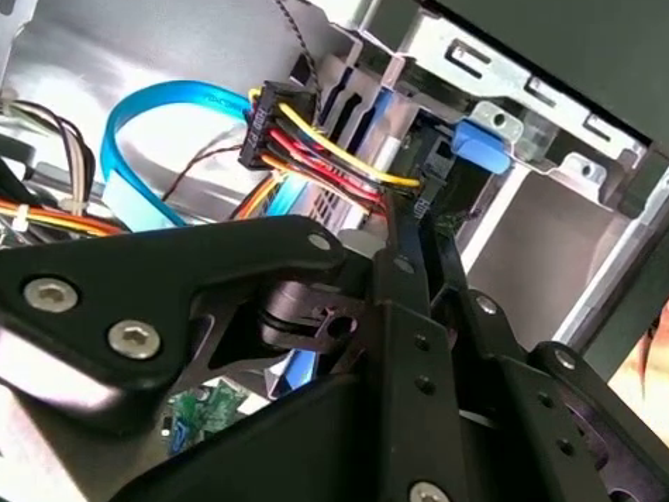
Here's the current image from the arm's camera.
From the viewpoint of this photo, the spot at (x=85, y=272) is 3 inches away.
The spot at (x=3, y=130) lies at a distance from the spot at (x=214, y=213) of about 4 inches.
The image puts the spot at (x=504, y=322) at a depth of 5 inches.
